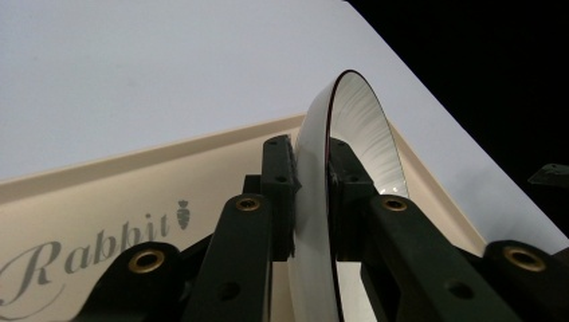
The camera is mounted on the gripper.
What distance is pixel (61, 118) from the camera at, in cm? 19.1 cm.
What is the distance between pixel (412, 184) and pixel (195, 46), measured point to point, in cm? 26.6 cm.
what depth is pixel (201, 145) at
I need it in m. 0.216 m.
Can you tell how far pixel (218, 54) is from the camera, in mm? 292 mm.
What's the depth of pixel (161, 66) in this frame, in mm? 252 mm.
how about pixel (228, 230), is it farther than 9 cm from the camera No.
